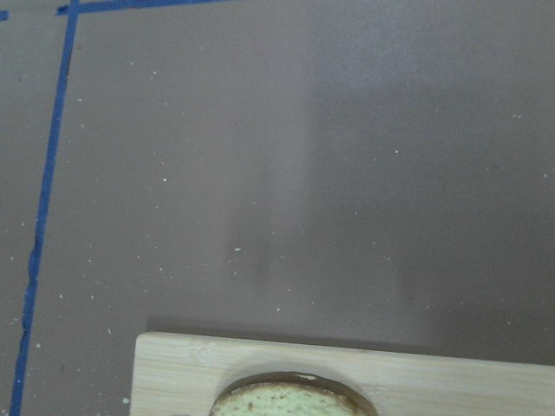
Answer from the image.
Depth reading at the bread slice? 0.238 m.
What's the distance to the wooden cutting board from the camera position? 0.270 m.
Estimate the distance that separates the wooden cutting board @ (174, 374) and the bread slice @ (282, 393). 0.079 m.
